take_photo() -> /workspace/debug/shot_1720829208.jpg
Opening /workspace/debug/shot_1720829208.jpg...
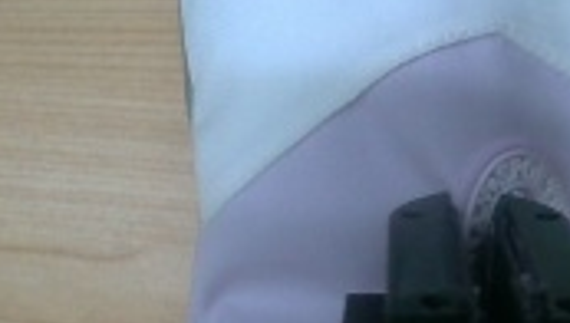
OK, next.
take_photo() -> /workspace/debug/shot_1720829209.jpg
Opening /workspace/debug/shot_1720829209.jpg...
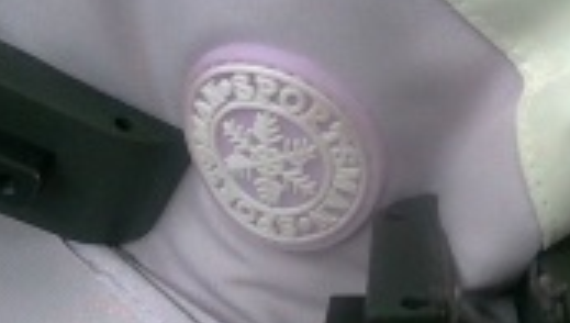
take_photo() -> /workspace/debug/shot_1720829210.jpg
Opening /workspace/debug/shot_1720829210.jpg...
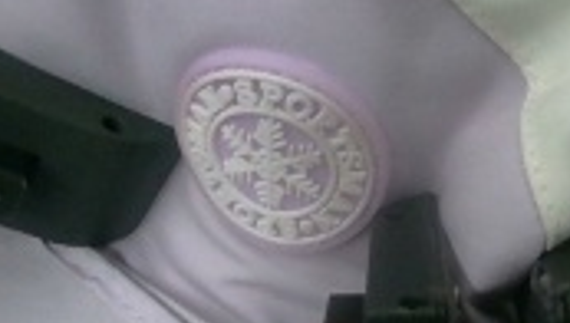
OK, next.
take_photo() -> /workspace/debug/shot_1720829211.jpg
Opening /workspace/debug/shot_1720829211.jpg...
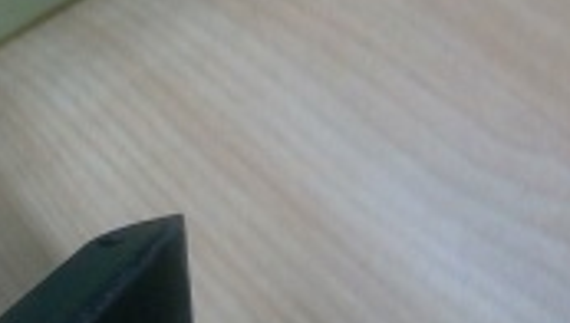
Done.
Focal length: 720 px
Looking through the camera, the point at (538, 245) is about 6 inches away.
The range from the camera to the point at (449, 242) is 6 inches.
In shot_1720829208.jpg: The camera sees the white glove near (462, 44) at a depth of 4 inches.
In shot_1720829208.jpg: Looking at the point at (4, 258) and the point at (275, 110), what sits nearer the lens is the point at (275, 110).
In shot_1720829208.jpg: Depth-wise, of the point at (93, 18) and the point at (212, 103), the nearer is the point at (212, 103).
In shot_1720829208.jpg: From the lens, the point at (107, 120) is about 7 inches away.
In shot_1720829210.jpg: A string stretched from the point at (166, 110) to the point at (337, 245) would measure 1 inch.
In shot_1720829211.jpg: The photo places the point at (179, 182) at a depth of 7 inches.
